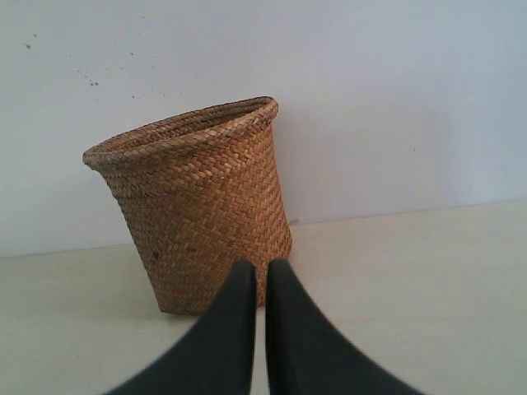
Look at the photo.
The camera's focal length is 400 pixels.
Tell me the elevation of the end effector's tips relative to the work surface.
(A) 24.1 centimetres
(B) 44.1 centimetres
A
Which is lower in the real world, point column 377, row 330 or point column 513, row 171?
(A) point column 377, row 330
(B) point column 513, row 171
A
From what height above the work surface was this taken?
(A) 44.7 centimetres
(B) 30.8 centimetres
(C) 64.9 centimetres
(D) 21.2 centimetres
B
